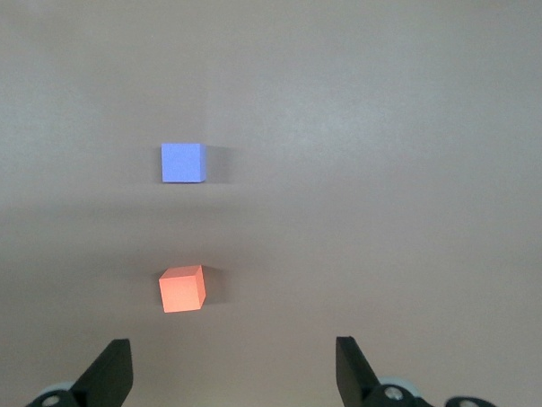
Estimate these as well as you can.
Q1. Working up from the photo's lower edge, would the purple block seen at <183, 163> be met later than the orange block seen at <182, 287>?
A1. yes

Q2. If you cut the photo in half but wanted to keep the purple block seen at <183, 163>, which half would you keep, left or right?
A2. left

